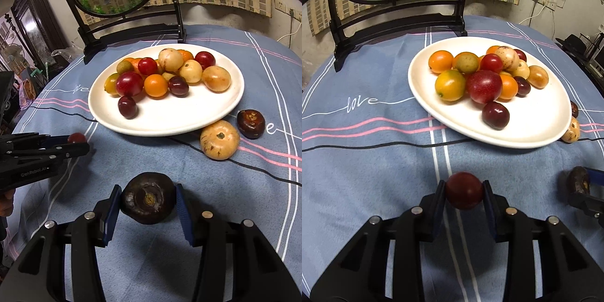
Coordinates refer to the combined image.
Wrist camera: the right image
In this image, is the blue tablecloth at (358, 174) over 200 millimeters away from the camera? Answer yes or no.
No
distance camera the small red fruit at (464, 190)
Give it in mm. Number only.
104
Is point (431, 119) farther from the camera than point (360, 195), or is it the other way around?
point (431, 119)
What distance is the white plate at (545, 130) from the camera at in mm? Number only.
157
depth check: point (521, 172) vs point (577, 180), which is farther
point (521, 172)
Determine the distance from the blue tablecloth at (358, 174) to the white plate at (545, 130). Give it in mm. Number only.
235
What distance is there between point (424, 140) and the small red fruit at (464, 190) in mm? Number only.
82
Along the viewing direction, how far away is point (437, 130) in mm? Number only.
162
